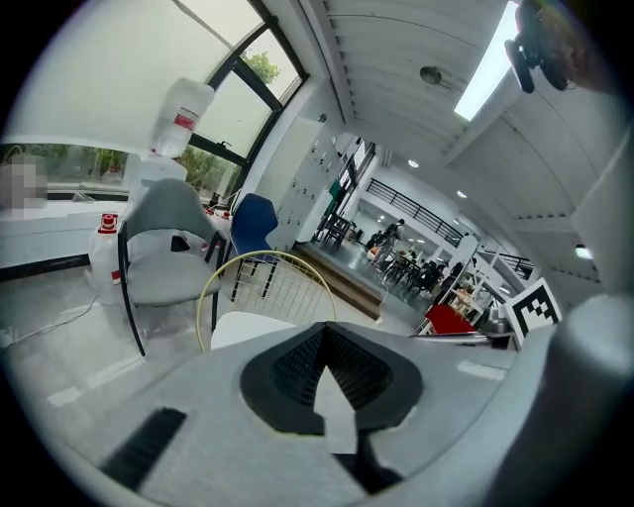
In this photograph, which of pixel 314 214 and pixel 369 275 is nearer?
pixel 314 214

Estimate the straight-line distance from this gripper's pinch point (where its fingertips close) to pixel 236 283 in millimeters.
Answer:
1172

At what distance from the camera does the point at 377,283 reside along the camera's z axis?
2.80 m

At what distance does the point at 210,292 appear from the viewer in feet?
1.89

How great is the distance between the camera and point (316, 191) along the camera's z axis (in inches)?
84.06

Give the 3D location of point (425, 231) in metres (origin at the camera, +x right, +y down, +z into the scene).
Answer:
(2.980, -0.561, 3.703)

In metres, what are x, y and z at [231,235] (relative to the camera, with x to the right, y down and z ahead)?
(-0.767, -0.137, 1.182)

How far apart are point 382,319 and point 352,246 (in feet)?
8.25

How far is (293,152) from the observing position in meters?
1.48

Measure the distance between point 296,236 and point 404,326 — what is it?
8.031 feet

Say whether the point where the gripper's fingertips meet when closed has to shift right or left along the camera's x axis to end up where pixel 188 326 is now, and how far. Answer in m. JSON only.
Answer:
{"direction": "left", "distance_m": 0.828}

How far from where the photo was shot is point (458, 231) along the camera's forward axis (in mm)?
3360

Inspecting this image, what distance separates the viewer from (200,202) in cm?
69.0

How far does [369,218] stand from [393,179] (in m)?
1.37

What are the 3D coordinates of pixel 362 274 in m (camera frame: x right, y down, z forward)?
(0.827, 0.468, 2.856)

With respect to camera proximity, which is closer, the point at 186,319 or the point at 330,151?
the point at 186,319

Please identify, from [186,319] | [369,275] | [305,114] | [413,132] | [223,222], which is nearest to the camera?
[186,319]

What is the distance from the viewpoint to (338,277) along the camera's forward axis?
2441 millimetres

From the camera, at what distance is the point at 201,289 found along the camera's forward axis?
54.0cm

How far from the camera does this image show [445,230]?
3.51 m

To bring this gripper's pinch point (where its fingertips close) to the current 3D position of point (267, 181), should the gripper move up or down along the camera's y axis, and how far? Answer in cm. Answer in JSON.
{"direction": "up", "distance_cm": 86.6}

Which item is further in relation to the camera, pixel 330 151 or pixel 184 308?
pixel 330 151

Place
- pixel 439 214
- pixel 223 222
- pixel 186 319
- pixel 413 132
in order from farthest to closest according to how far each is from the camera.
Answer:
pixel 439 214
pixel 413 132
pixel 223 222
pixel 186 319

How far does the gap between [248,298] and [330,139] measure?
2016 mm

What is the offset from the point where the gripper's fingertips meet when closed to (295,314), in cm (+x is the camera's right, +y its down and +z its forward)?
(-24.2, 55.9, 125.7)

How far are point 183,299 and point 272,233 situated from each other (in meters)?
1.39

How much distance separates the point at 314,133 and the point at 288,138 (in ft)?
1.05
